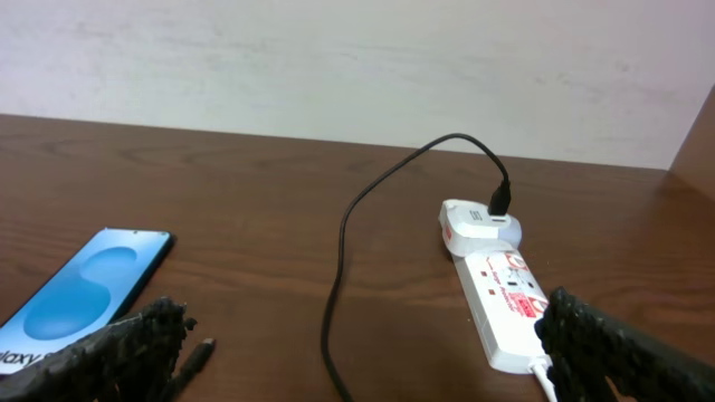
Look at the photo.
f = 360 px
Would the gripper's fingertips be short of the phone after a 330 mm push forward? No
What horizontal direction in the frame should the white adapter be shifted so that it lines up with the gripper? Left
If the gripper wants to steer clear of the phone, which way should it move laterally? Right
